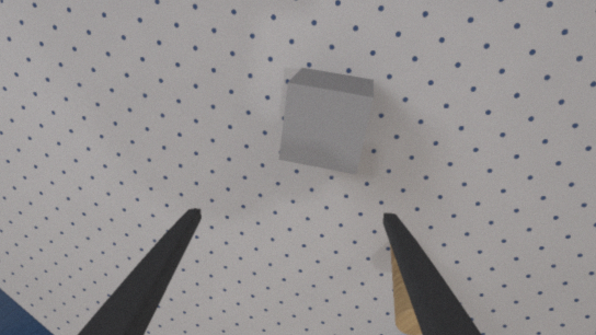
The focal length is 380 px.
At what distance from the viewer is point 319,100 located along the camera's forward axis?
0.180 m

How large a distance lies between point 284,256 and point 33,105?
20.3 centimetres

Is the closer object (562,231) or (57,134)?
(562,231)

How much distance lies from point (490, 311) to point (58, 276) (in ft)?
1.137

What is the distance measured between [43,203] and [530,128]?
34.3cm

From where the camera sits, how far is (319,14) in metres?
0.202

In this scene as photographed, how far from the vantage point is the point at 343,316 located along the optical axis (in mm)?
289

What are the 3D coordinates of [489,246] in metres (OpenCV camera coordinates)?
(0.123, 0.051, 0.242)

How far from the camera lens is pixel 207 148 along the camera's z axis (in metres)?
0.250

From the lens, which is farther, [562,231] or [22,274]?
[22,274]

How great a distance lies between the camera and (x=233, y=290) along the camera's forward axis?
29.9 centimetres

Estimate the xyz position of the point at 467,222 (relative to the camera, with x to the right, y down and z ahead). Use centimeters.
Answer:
(10.7, 3.5, 23.8)

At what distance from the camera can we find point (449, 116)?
0.212 meters

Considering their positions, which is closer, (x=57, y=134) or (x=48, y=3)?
(x=48, y=3)

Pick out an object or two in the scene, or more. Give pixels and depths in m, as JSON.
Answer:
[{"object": "cube", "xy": [325, 119], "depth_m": 0.184}]

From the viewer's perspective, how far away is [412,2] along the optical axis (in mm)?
192

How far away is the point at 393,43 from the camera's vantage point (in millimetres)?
202

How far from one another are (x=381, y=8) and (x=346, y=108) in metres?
0.061
